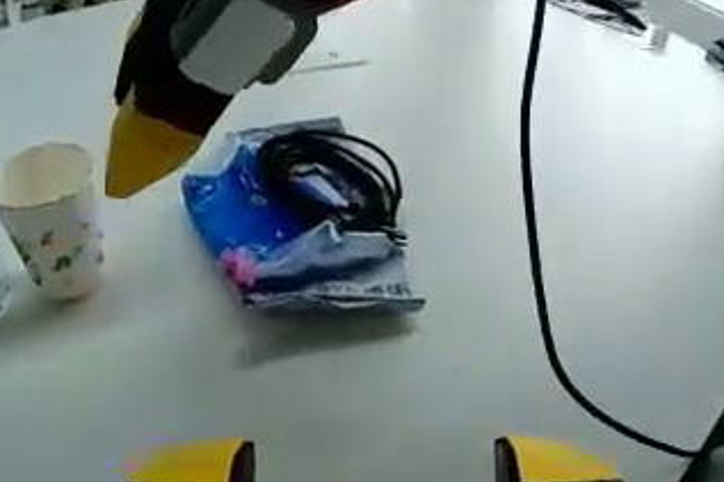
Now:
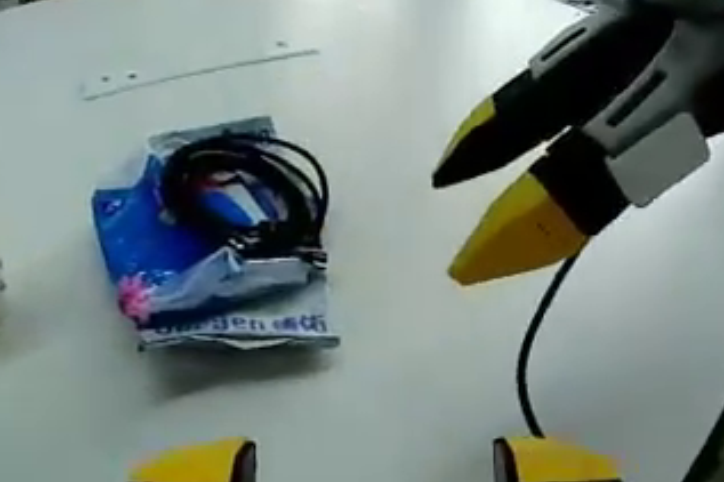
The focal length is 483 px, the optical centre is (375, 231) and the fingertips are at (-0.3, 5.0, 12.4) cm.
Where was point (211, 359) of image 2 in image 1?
[306, 323]
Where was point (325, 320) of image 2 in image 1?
[408, 288]
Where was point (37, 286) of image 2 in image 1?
[127, 262]
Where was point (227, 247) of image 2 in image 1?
[328, 221]
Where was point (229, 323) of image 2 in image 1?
[329, 288]
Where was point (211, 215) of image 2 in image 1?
[305, 196]
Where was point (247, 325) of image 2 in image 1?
[344, 290]
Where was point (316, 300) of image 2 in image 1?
[396, 272]
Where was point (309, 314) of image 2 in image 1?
[393, 282]
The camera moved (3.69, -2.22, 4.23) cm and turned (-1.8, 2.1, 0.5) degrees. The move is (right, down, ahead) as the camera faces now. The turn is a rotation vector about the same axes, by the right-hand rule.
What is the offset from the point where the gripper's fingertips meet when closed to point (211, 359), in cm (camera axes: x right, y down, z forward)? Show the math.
Match in image 1: (306, 323)
Lens distortion: too large to triangulate
Depth by eye ≈ 23.5 cm
Right of the camera ≈ -8.5 cm
Down from the camera ≈ 6.7 cm
From the fingertips = (right, down, depth) − fingertips = (-8.5, 6.7, 23.5) − (-0.3, 5.0, 12.4) = (-8.2, 1.7, 11.1) cm
Would the fingertips close on that exact spot? no
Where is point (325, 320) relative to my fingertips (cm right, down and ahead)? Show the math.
Match in image 1: (408, 288)
Lens distortion: small
With the camera's turn undone = (408, 288) rotated by (1.8, -2.1, -0.5) degrees = (391, 272)
Shift in x = 391 − 325 = 66 px
Pixels from centre = 391 − 375 = 16 px
Depth = (focal length × move right − pixels from centre × move ahead) / shift = (483 × 3.69 − 16 × 4.23) / 66 = (1782.27 − 67.68) / 66 = 1714.59 / 66 = 26.0 cm
Right of the camera = (x − centre x) × depth / focal length = (325 − 375) × 26.0 / 483 = -2.7 cm
Down from the camera = (y − centre y) × depth / focal length = (320 − 231) × 26.0 / 483 = 4.8 cm
From the fingertips = (right, down, depth) − fingertips = (-2.7, 4.8, 26.0) − (-0.3, 5.0, 12.4) = (-2.4, -0.2, 13.6) cm
Would the fingertips close on that exact spot? no
